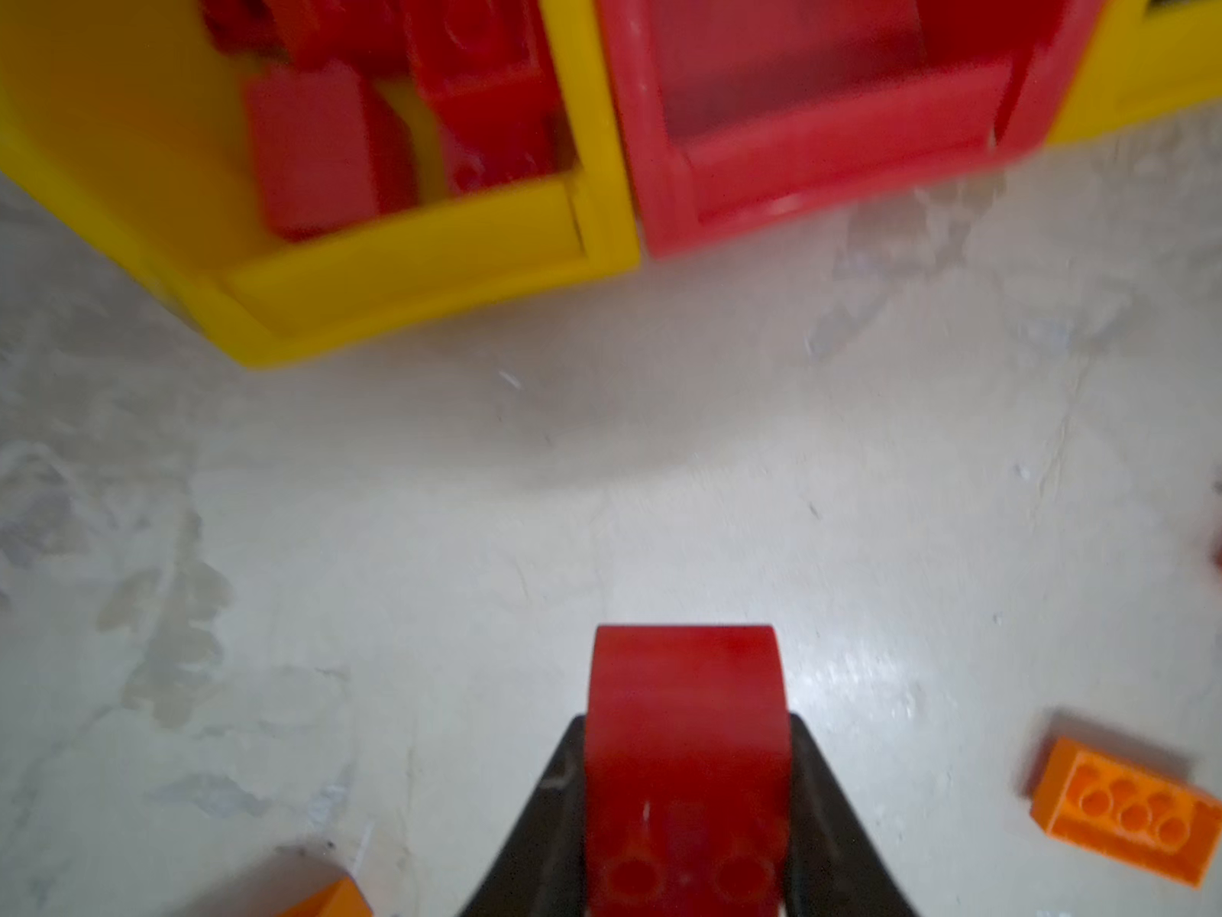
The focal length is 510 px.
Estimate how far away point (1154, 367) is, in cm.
18.7
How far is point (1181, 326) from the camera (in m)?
0.186
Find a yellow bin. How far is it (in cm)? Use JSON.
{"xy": [112, 125], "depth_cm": 11.5}
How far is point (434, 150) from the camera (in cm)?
16.9
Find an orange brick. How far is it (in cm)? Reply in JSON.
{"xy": [1105, 807], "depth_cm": 18.7}
